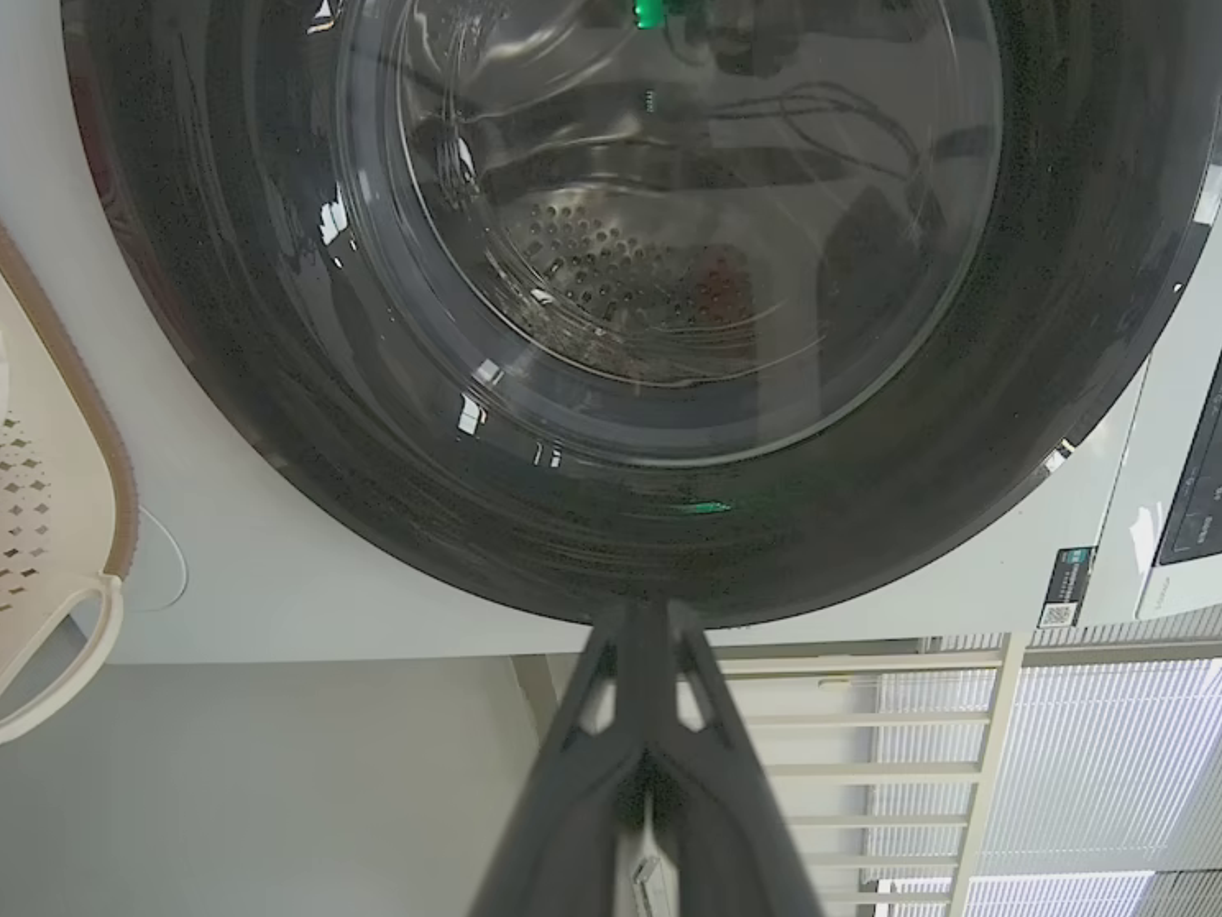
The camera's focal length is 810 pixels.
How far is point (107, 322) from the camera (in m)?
0.422
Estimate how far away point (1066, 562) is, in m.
0.503
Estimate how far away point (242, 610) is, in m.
0.544
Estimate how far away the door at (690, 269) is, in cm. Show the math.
Actual span ≈ 47.3 cm
Edge pixels: (132, 269), (1171, 269)
Span in the image = 1171 − 132 = 1039 px
Distance = focal length × actual span / span in the image = 810 × 47.3 / 1039 = 36.9 cm
